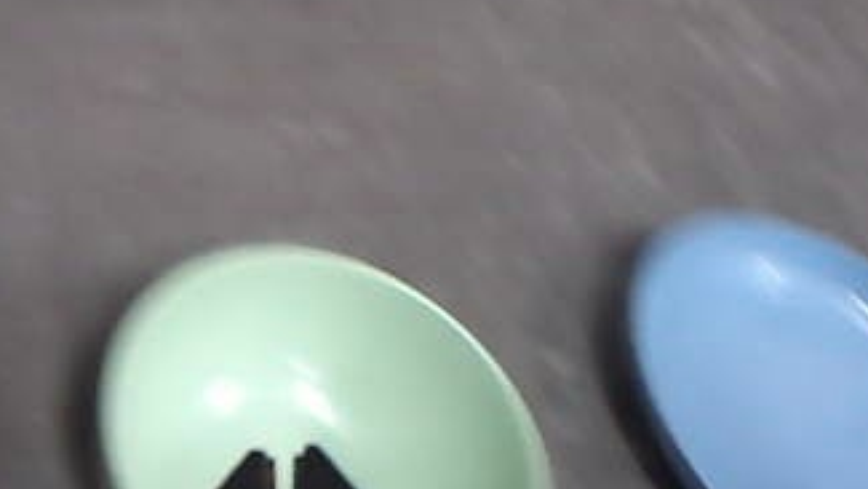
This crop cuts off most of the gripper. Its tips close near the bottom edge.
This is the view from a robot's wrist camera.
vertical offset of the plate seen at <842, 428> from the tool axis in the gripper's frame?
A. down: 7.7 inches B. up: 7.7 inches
A. down: 7.7 inches
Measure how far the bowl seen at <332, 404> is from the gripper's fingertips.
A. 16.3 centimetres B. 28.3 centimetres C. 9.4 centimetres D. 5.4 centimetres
B. 28.3 centimetres
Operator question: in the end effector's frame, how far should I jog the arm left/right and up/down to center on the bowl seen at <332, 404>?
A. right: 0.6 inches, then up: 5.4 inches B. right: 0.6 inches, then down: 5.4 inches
B. right: 0.6 inches, then down: 5.4 inches
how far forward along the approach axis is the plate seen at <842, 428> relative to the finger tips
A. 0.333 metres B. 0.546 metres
A. 0.333 metres
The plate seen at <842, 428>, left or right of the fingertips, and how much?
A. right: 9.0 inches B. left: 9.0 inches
A. right: 9.0 inches
